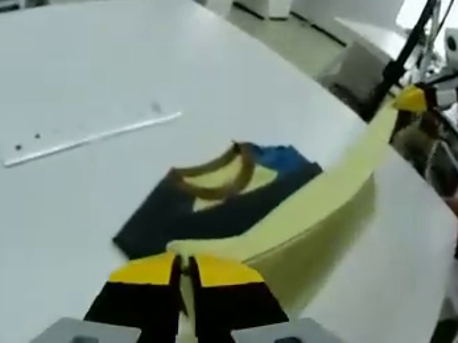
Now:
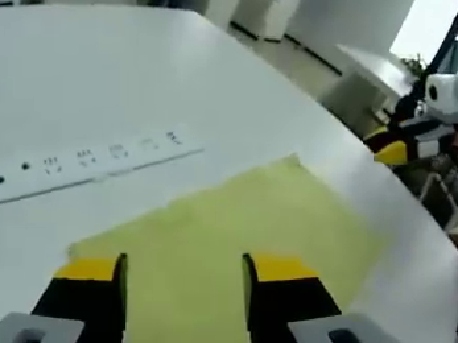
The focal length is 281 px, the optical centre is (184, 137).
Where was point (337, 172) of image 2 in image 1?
[315, 132]
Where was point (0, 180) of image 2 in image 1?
[18, 147]
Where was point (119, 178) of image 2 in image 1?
[111, 141]
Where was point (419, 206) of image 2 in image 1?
[407, 166]
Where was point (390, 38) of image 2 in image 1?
[395, 9]
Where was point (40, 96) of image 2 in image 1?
[48, 84]
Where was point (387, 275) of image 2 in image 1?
[362, 225]
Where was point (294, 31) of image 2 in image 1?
[299, 8]
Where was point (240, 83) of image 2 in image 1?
[225, 60]
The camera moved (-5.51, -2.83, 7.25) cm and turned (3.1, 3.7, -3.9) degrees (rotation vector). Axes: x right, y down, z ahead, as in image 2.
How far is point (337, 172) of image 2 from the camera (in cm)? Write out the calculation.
Match in image 1: (315, 132)
Lens distortion: too large to triangulate
Depth by eye ≈ 45.8 cm
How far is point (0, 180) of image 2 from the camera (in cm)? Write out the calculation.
Match in image 1: (18, 147)
Lens distortion: too large to triangulate
Depth by eye ≈ 24.5 cm
